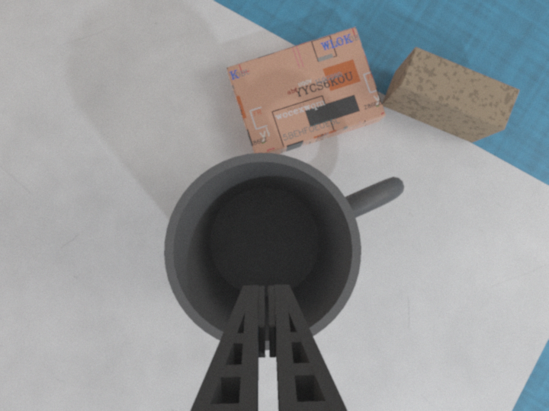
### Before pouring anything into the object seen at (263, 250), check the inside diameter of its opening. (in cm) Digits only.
7.2

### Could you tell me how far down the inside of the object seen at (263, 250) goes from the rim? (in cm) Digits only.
9.3

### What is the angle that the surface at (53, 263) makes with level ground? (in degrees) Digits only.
0

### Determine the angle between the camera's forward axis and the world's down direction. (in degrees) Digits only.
3

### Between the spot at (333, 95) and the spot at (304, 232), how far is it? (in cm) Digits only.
8.6

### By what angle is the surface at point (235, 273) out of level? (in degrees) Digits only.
0

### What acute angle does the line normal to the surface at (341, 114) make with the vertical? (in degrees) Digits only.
0

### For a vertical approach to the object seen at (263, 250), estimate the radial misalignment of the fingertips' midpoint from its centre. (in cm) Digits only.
1.2

